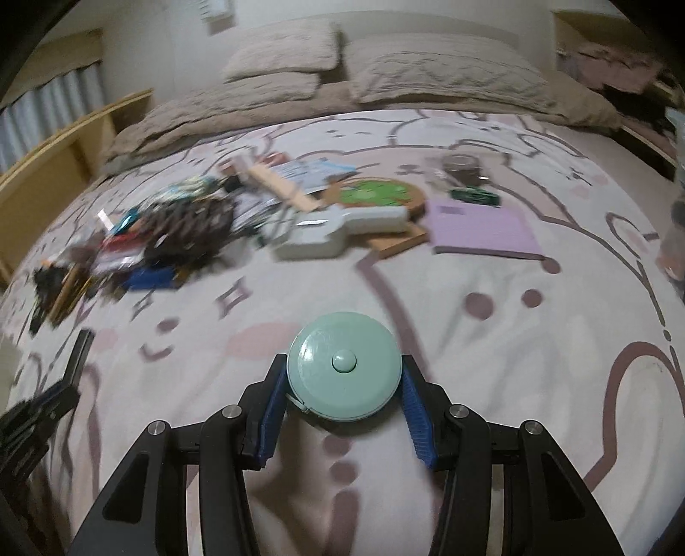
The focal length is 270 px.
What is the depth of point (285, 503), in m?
0.09
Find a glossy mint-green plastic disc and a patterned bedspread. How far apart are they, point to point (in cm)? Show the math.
Glossy mint-green plastic disc: at (343, 359), depth: about 10.6 cm
Patterned bedspread: at (488, 323), depth: about 13.4 cm
Difference across the image: about 8.3 cm
Depth difference = 13.4 - 10.6 = 2.8 cm
Straight-line distance = sqrt(difference across the image^2 + depth difference^2) = sqrt(8.3^2 + 2.8^2) = 8.8 cm
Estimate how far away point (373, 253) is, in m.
0.19
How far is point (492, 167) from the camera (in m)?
0.28
